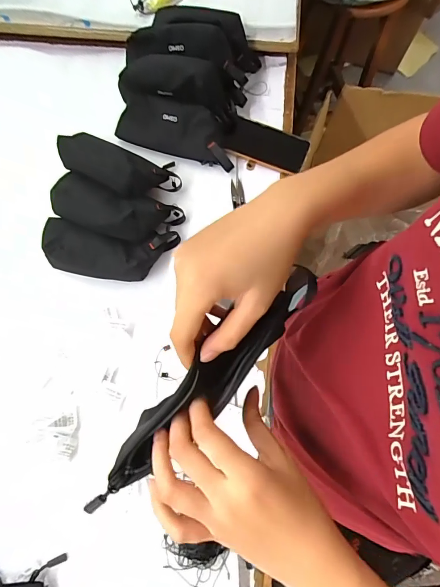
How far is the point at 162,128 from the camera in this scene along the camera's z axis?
60.0 centimetres

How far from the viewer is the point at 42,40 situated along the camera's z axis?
0.70m

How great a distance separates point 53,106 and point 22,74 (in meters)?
0.08

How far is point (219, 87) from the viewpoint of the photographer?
1.973ft

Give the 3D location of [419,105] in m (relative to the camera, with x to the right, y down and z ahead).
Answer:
(0.529, -0.498, 0.919)

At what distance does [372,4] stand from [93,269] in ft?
3.25

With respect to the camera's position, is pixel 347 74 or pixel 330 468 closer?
pixel 330 468

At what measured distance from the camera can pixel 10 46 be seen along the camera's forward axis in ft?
2.31

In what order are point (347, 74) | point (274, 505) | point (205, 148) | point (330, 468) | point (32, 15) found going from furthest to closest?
point (347, 74), point (32, 15), point (205, 148), point (330, 468), point (274, 505)

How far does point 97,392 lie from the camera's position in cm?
51.1

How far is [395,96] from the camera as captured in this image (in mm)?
888

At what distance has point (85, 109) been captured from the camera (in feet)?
2.40

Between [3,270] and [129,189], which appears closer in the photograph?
[129,189]

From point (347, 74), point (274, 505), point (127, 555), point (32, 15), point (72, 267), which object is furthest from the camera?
point (347, 74)

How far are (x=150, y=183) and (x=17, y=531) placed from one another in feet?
1.77

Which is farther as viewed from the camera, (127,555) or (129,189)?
(129,189)

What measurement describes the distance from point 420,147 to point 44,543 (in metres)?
0.64

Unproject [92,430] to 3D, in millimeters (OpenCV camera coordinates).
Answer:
(-185, 198, 502)

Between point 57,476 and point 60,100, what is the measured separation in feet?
2.37

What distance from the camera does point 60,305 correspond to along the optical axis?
558 mm

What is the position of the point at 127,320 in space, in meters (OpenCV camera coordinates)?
(-0.144, 0.042, 0.541)

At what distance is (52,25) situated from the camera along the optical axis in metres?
0.67

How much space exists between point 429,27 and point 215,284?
1.97 metres
